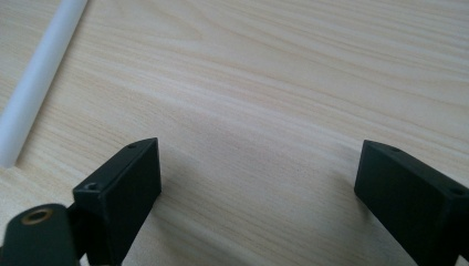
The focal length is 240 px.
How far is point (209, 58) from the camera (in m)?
0.137
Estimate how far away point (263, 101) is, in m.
0.124
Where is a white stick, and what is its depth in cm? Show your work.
Position in the image: (21, 109)
Edges: (24, 74), (49, 85)
Size in pixels = sqrt((49 - 24)^2 + (85 - 74)^2) = 27 px
Real size ≈ 1.3 cm
Depth = focal length * real size / size in pixels = 240 * 1.3 / 27 = 11.6 cm
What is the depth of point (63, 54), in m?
0.135
